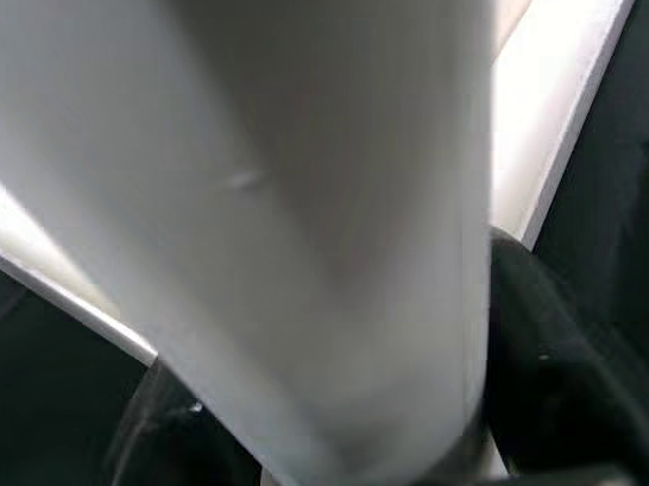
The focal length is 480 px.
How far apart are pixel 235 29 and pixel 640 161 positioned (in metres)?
0.206

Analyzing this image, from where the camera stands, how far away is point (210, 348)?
6.7 centimetres

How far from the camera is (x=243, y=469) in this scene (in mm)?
69

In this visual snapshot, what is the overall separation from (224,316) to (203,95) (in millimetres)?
29

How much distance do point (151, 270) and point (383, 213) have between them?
0.097 feet

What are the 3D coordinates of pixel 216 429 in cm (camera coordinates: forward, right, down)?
(6.9, -1.5, 2.6)

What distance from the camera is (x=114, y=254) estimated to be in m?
0.060

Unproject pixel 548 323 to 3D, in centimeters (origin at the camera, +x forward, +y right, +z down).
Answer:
(6.3, 2.8, 1.0)

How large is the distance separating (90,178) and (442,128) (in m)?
0.040

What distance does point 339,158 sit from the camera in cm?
5.1

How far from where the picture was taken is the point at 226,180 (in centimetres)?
5.1

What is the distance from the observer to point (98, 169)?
2.02 inches

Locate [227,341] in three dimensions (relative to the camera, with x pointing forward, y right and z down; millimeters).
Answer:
(66, -13, 13)

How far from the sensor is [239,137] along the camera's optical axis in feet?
0.158

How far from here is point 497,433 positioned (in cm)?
6.7

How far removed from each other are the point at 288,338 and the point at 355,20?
0.130 ft

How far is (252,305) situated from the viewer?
0.201 feet

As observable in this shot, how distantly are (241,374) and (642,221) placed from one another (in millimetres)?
173
